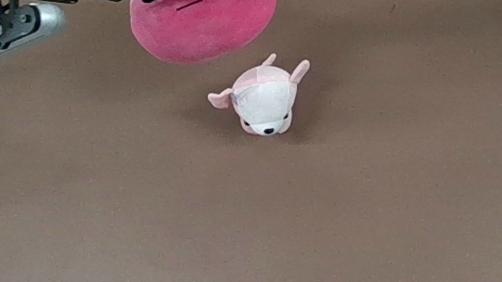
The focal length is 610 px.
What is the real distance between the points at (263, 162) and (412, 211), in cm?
27.6
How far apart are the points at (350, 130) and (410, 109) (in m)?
0.118
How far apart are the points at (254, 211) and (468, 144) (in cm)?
39.8
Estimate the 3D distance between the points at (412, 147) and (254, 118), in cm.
30.8
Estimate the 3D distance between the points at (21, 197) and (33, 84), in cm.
21.3
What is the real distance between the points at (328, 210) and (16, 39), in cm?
64.4
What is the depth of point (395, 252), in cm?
103.3
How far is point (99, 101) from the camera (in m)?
1.140
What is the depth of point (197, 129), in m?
1.120
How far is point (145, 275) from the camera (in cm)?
103.2
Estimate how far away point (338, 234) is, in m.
1.048
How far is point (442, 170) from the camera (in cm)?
108.1
